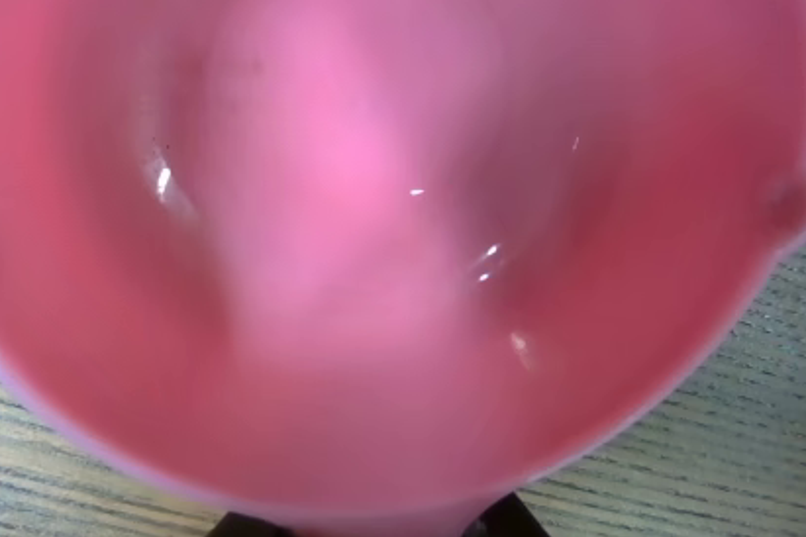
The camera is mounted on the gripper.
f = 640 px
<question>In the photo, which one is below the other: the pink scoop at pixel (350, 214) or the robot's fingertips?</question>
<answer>the robot's fingertips</answer>
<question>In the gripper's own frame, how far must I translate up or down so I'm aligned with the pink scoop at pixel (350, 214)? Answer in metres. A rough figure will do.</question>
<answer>up 0.04</answer>
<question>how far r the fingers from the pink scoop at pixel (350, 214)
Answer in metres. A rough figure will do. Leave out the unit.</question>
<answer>0.04</answer>
